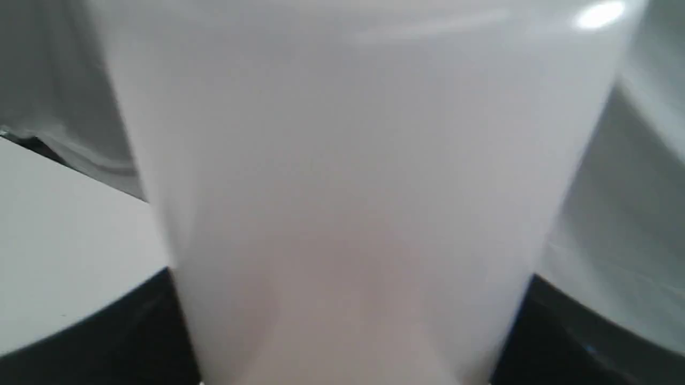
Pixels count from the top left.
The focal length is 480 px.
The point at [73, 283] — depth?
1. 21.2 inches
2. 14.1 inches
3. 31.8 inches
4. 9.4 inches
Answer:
1
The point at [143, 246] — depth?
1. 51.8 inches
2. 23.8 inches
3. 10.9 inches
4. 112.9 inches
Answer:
2
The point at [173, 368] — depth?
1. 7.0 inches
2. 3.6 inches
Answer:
2
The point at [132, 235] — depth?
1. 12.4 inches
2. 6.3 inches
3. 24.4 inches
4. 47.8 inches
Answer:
3
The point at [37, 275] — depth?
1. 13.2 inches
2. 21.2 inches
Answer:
2
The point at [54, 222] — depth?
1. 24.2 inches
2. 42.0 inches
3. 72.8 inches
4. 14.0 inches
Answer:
1
